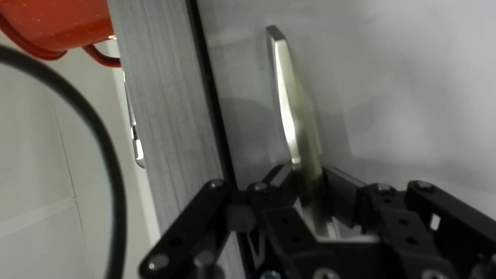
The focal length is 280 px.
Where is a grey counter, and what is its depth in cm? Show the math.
Position in the image: (162, 97)
Edges: (135, 115), (205, 99)
Size in pixels = sqrt((205 - 135)^2 + (115 - 99)^2) = 72 px
Real size ≈ 3.5 cm
Depth = focal length * real size / size in pixels = 280 * 3.5 / 72 = 13.6 cm
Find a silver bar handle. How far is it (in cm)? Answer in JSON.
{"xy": [290, 100], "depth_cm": 14.3}
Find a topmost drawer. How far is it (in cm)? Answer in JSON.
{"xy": [387, 89], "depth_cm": 15.8}
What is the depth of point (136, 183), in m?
0.81
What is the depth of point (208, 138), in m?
0.14
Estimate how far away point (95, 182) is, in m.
0.76
